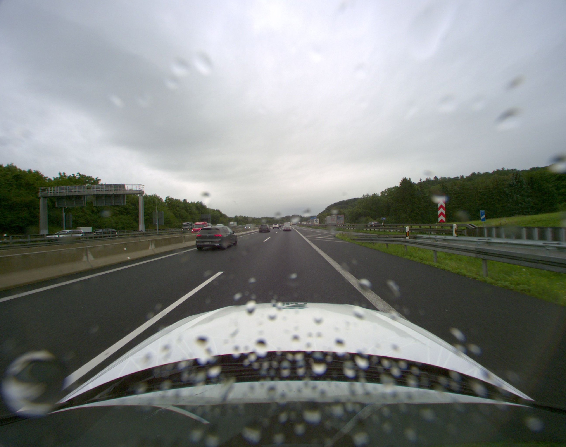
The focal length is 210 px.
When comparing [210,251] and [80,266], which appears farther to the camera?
[210,251]

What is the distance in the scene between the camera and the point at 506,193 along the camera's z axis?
66787mm

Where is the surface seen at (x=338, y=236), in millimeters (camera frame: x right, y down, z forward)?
(5481, 1487, 22513)

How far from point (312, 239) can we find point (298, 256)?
10.3m

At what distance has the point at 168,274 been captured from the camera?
21.4 ft

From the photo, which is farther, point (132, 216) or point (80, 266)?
point (132, 216)

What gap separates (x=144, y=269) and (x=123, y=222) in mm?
60722

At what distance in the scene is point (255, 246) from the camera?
1452 cm

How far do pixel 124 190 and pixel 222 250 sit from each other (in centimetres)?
3402

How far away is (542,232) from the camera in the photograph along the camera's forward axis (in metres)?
11.1

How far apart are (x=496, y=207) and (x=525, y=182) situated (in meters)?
9.66

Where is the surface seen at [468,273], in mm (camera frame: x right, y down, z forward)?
(5170, 1436, 6038)

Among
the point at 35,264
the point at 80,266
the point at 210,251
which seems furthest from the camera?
the point at 210,251

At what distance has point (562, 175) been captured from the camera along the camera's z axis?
7262 centimetres

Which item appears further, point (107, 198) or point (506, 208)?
point (506, 208)

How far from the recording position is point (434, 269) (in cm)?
672

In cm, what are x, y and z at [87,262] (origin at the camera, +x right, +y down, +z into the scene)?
(-699, 138, 741)

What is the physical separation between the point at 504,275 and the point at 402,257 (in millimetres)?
3868

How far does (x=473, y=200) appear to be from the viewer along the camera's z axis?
72216 mm

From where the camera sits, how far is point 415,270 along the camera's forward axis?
21.7 ft

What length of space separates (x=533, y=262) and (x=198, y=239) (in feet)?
40.5

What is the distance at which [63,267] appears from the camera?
665 cm

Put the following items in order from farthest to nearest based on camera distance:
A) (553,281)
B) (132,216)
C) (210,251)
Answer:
(132,216) → (210,251) → (553,281)
